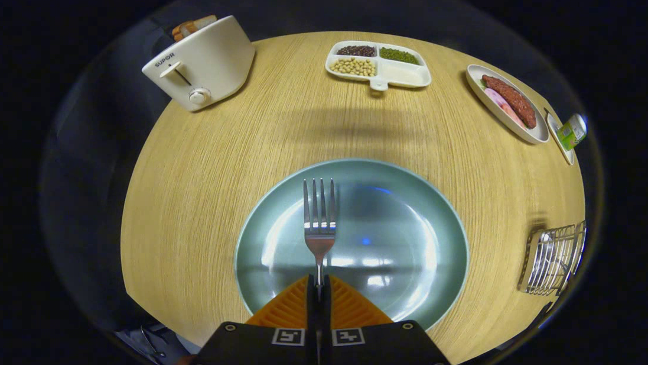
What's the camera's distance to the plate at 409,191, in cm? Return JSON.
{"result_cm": 17.0}
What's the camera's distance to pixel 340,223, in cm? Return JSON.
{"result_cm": 17.7}
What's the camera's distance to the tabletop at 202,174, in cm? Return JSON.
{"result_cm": 23.5}
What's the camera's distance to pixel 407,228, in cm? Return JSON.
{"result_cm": 16.6}
